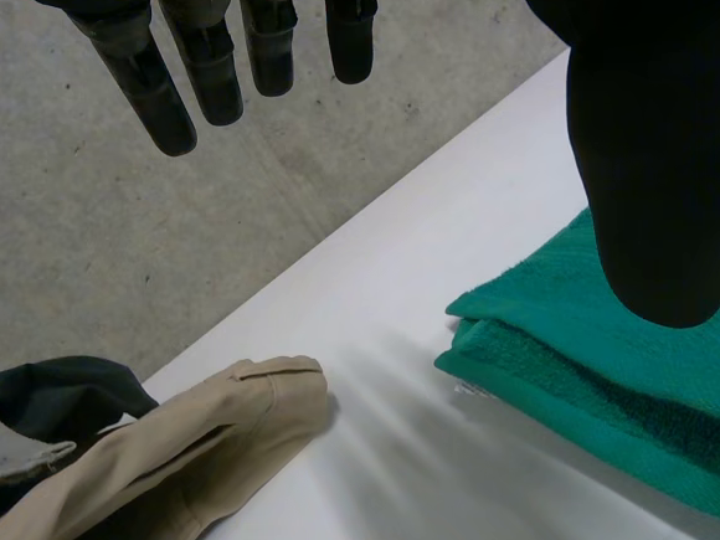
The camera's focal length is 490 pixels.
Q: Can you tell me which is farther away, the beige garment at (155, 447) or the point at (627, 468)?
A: beige garment at (155, 447)
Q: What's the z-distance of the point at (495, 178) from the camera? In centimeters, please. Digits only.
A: 49.3
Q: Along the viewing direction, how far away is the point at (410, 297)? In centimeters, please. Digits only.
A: 39.2
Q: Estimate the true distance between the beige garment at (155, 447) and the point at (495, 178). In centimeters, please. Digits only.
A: 39.2
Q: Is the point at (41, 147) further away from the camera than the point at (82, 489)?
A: Yes.
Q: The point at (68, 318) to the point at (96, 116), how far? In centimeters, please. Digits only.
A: 23.5
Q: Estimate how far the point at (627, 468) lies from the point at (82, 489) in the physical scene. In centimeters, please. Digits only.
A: 22.9
